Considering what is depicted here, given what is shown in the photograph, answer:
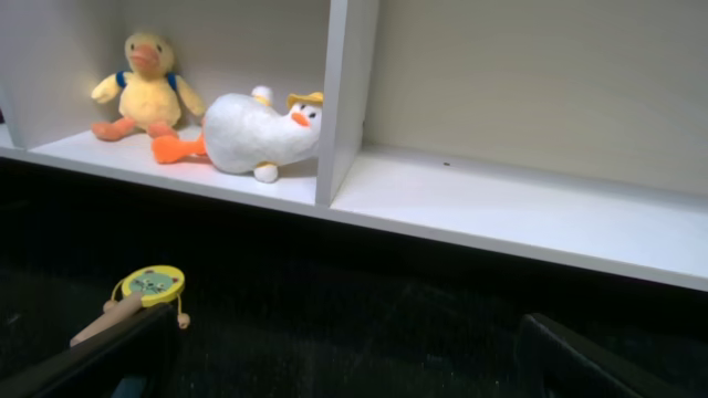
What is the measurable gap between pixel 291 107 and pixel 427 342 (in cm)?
25.0

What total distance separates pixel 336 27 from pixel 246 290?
23.9 cm

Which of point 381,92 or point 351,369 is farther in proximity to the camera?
point 381,92

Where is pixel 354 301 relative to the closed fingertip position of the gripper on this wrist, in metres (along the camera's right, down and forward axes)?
(0.002, 0.062, 0.241)

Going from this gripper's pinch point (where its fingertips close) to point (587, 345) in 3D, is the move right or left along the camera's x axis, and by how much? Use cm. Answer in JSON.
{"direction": "right", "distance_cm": 4.9}

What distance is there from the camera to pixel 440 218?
1.066ft

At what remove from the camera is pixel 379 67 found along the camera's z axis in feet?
1.48

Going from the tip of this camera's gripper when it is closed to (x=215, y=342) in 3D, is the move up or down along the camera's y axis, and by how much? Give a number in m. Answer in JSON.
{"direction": "down", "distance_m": 0.079}

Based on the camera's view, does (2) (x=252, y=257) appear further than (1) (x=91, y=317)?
Yes

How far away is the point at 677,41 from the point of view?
0.39m

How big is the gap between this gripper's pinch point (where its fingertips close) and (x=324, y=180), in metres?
0.22

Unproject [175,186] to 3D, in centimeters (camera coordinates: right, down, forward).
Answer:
(-16.7, -1.5, 34.2)

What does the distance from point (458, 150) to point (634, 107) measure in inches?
8.08

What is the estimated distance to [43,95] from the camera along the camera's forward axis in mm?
373

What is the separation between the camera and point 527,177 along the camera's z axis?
0.44m

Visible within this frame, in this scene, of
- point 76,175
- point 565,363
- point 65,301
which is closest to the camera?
point 565,363

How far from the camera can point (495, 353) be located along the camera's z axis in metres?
0.30

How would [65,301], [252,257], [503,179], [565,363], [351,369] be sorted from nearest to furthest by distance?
[565,363]
[351,369]
[65,301]
[252,257]
[503,179]

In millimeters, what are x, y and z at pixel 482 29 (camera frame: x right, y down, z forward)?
(150, -199, 414)

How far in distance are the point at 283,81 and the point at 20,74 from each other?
0.859ft

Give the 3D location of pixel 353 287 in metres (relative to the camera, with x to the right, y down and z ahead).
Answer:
(0.001, 0.084, 0.358)

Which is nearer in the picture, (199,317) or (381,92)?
(199,317)

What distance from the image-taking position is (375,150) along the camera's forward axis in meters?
0.47

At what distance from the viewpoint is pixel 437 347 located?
30.3 cm

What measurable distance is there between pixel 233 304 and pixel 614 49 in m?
0.48

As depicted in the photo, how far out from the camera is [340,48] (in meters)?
0.26

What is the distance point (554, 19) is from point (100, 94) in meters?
0.54
